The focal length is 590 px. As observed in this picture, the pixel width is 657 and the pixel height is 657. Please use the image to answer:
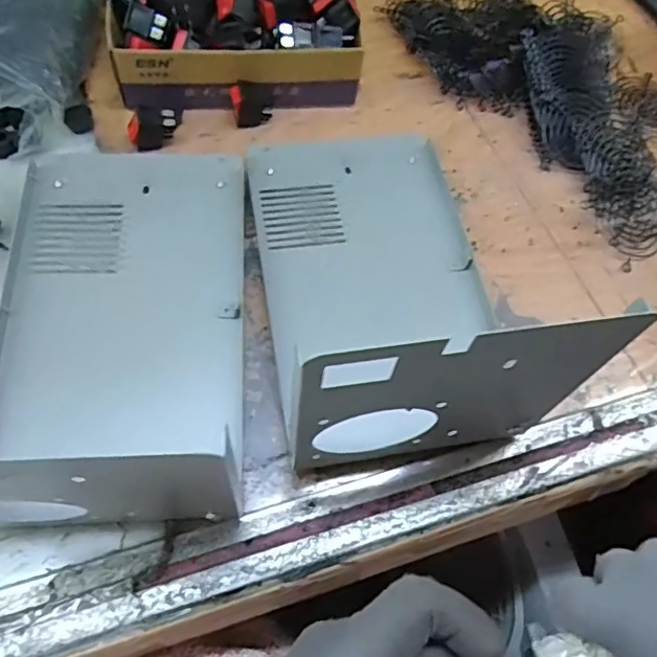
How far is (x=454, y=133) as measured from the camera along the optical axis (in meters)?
0.528

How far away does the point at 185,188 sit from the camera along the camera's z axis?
0.446m

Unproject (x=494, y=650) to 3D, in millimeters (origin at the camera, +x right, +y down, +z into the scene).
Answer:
(70, 137, 250)

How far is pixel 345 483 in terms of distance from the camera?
0.373 metres

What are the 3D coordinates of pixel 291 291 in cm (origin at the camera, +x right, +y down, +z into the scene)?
(-2.6, -2.6, 42.0)

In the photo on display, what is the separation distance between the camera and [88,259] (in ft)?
1.356

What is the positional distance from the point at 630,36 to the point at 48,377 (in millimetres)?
623

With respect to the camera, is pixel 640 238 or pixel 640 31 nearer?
pixel 640 238

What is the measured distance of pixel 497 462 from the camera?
386mm

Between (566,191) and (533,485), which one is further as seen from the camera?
(566,191)

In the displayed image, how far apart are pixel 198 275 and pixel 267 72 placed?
0.195 metres

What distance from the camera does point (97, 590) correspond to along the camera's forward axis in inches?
13.15

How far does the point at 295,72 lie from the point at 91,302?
258 mm

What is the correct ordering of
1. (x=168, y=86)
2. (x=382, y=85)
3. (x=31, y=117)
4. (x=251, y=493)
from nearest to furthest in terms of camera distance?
1. (x=251, y=493)
2. (x=31, y=117)
3. (x=168, y=86)
4. (x=382, y=85)

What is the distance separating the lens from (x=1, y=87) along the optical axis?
1.574ft

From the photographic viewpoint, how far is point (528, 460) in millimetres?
387

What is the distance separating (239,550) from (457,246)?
263 millimetres

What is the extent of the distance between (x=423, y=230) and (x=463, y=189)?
0.074 m

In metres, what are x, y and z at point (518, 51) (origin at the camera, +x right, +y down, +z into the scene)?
(0.178, -0.259, 0.552)

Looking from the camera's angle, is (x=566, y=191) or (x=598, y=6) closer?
(x=566, y=191)

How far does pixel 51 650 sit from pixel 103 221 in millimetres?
275

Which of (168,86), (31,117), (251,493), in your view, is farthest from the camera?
(168,86)

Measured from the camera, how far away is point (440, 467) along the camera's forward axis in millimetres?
382
